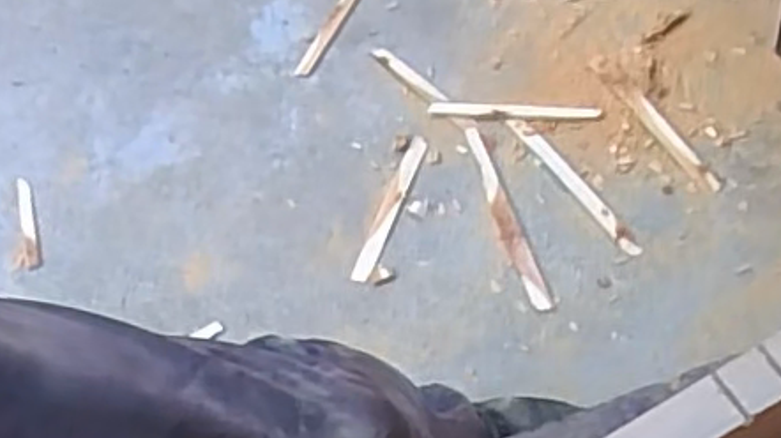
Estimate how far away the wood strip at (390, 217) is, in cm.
117.9
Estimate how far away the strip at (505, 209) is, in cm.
116.5
